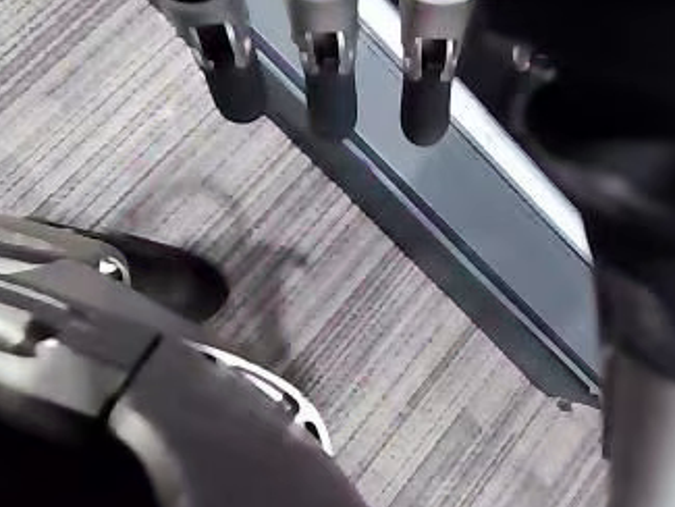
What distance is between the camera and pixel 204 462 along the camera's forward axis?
3.84 inches

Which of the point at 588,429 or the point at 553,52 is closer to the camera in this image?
the point at 553,52

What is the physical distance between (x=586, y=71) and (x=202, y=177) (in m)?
0.537

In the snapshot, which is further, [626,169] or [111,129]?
[111,129]

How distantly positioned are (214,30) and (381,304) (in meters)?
0.470

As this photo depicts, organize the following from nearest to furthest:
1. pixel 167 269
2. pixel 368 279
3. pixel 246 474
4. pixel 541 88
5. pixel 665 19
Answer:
pixel 665 19 < pixel 541 88 < pixel 246 474 < pixel 167 269 < pixel 368 279

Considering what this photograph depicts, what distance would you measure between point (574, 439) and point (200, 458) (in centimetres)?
61.6

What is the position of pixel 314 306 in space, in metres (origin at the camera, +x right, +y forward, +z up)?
(-0.020, 0.587, -0.050)

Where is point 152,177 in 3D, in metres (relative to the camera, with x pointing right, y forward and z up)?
(-0.158, 0.569, 0.065)

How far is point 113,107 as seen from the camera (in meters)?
0.567

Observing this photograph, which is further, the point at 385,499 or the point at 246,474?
the point at 385,499

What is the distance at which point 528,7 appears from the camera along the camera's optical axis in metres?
0.064

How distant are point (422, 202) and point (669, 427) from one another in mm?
408

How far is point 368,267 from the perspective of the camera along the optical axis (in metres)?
0.600

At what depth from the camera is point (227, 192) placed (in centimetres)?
58.0

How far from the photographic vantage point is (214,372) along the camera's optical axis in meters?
0.125

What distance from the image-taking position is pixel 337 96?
175 mm

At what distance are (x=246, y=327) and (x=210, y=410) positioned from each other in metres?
0.469

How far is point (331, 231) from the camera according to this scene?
23.45 inches

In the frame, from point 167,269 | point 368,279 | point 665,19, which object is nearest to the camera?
point 665,19

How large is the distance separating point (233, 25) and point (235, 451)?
0.094 m

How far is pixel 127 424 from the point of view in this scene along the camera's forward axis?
0.339 feet

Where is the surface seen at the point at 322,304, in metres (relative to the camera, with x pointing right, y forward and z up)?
(-0.013, 0.589, -0.048)
